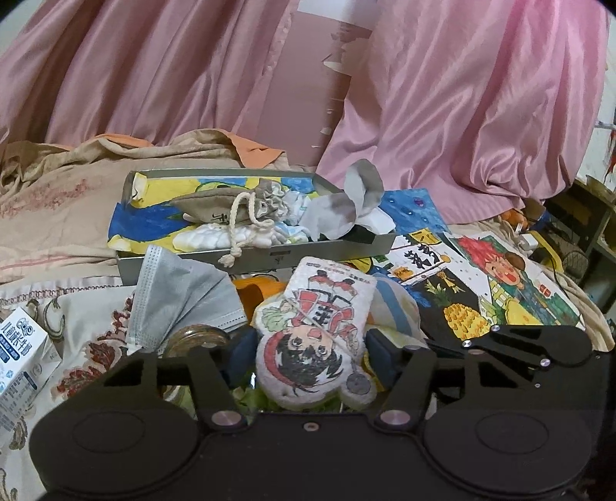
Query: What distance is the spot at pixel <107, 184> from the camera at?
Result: 387 mm
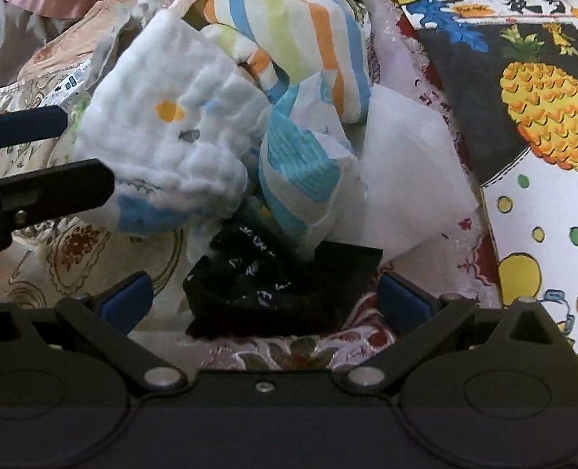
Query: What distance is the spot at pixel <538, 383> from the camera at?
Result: 52 mm
